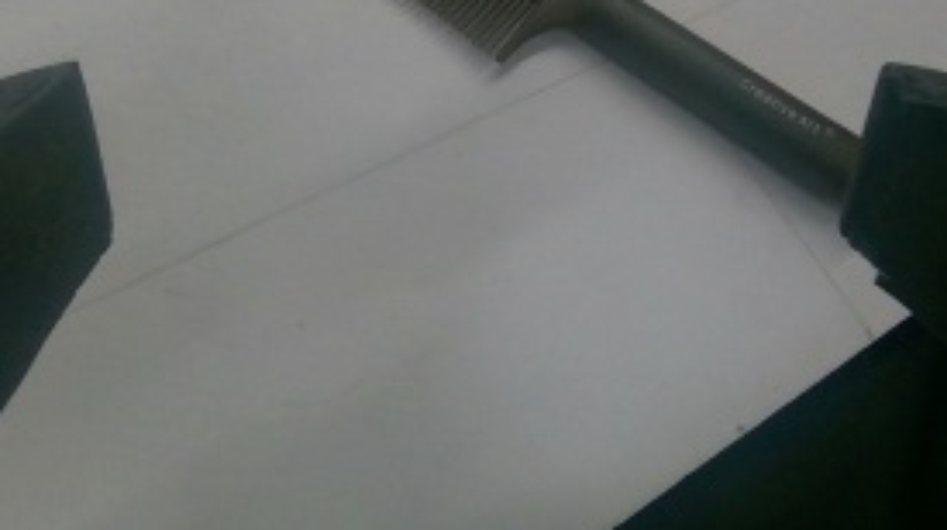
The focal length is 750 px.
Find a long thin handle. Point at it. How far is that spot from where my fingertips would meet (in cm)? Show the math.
Where the fingertips would meet: pixel (460, 126), depth ~ 10.8 cm
Long thin handle: pixel (693, 73), depth ~ 22.3 cm
Ahead = object depth - fingertip depth = 22.3 - 10.8 = 11.5 cm
Right of the fingertips ~ 7.5 cm
Down from the fingertips ~ -2.1 cm
Straight-line distance = sqrt(ahead**2 + right**2 + down**2) = sqrt(11.5**2 + 7.5**2 + (-2.1)**2) = 13.9 cm
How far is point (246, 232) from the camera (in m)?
0.195
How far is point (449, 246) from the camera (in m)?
0.201
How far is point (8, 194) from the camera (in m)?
0.071
